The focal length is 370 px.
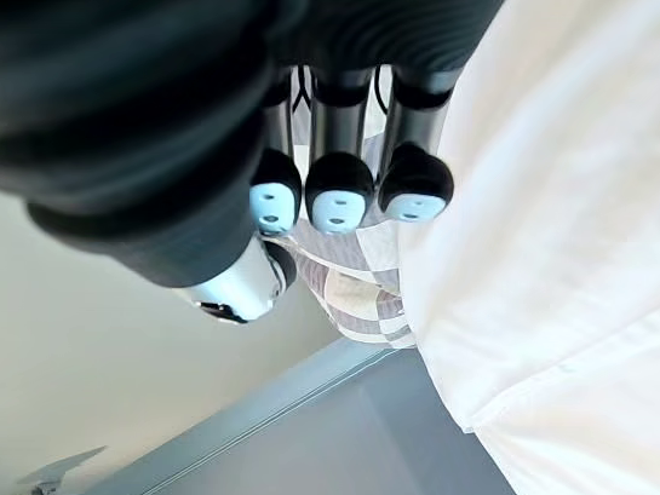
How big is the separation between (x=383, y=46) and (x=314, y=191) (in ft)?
0.150

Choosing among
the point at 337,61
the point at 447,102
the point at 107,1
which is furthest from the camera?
the point at 447,102

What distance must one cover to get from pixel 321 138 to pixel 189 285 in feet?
0.195

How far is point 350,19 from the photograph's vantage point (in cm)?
6.7

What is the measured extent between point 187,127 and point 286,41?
0.092 feet

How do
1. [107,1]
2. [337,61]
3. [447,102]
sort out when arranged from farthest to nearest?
[447,102] → [337,61] → [107,1]

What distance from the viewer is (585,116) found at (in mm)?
197

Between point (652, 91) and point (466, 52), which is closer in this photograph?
point (466, 52)

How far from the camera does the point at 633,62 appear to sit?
182 mm

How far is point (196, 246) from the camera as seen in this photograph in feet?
0.234

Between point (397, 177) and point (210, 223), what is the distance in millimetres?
60

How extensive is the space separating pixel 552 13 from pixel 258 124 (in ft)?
0.663

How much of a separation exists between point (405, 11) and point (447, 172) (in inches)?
1.98

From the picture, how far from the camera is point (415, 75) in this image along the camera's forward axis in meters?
0.094

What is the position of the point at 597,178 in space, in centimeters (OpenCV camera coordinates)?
(13.5, -3.4, 19.6)

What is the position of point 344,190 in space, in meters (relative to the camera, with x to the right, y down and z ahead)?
(0.004, -0.016, 0.108)

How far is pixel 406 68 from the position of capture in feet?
0.290

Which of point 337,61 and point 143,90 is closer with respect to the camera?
point 143,90

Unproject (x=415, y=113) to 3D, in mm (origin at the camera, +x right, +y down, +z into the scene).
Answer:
(23, -36, 105)

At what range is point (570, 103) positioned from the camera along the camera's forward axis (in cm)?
20.0

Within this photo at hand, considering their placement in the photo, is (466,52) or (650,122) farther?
(650,122)

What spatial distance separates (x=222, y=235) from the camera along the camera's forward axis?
74mm

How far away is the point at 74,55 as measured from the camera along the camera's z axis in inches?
1.72
